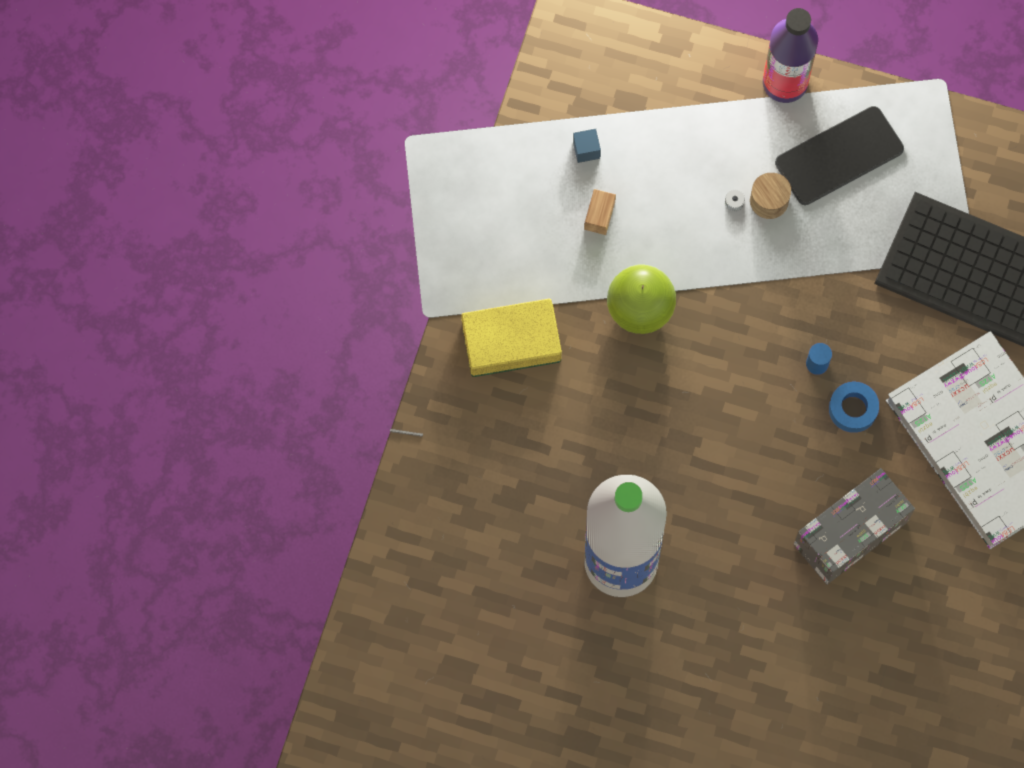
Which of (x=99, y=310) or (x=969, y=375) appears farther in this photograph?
(x=99, y=310)

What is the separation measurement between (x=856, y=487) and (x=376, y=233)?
1.261 meters

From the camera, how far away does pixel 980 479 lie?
304.9 centimetres

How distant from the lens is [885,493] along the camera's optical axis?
3.002 metres

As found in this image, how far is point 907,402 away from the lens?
10.100 ft

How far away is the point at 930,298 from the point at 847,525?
0.326 meters

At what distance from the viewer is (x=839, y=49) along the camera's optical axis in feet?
13.531

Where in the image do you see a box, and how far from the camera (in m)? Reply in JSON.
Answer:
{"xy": [853, 526], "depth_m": 2.991}

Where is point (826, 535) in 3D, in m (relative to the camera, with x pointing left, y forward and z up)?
(-0.368, 2.988, -0.177)

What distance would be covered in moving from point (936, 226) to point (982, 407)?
0.239 meters

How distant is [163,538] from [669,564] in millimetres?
1115

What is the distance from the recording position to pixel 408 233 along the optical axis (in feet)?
13.260

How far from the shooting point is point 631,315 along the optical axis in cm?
307.3

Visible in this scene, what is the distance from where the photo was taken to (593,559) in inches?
115.36

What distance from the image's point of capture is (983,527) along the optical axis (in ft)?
9.947

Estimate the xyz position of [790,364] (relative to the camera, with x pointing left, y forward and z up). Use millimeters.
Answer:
(-340, 3122, 24)

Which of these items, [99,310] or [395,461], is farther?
[99,310]

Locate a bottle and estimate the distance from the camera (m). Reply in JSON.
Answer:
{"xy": [624, 535], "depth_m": 2.799}
